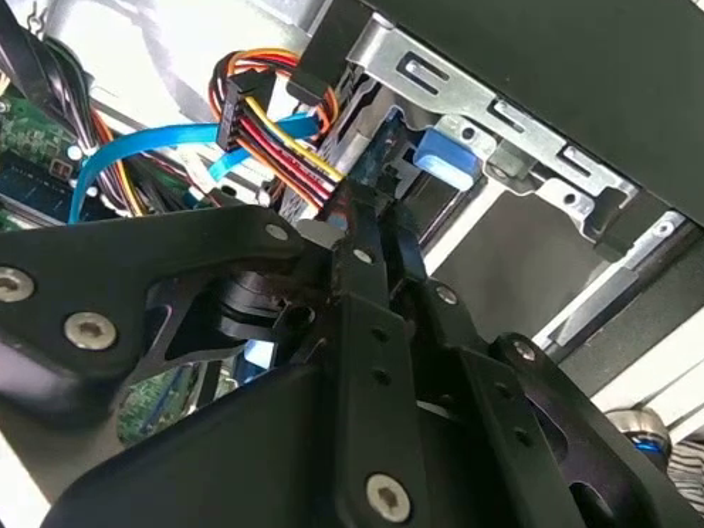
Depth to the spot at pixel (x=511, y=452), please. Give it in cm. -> 8.0 centimetres
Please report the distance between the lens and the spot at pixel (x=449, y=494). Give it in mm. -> 77 millimetres
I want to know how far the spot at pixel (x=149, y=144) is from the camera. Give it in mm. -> 178 millimetres
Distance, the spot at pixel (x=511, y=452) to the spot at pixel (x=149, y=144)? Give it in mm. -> 146 millimetres
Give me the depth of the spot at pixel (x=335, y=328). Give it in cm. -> 8.9 centimetres
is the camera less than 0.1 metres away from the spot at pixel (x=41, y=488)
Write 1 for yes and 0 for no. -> 1
